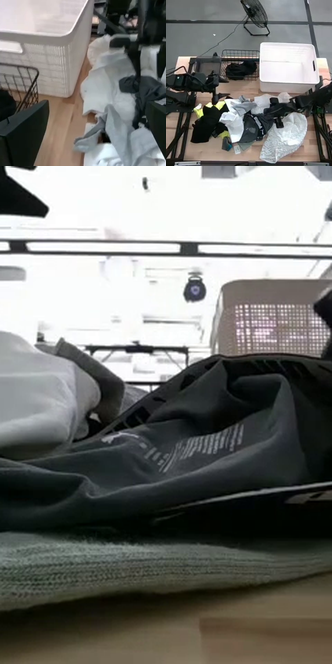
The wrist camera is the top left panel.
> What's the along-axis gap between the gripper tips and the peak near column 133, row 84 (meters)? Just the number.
0.288
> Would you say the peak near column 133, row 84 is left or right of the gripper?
right
